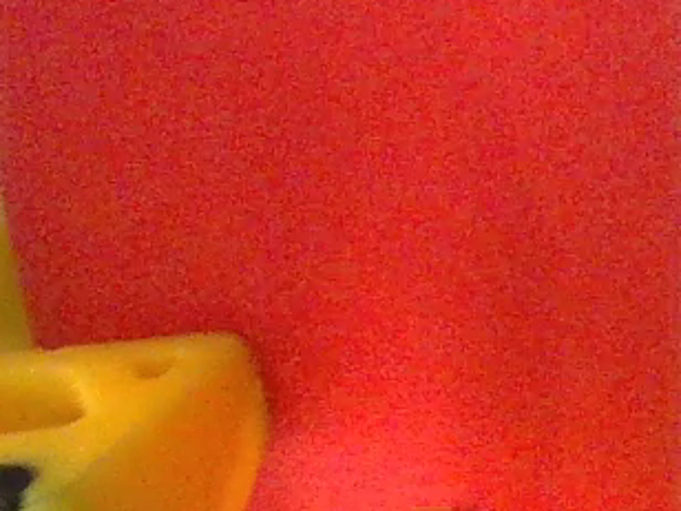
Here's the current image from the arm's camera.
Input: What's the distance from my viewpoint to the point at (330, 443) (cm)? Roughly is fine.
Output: 10 cm or so.
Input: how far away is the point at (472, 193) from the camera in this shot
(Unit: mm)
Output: 79 mm, roughly.
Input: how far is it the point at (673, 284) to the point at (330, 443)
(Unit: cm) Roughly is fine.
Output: It comes to 5 cm.
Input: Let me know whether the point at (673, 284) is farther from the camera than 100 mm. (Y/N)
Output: N
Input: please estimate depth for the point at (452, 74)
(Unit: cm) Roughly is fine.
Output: Looks like 8 cm.
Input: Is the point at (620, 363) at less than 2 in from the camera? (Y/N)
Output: N
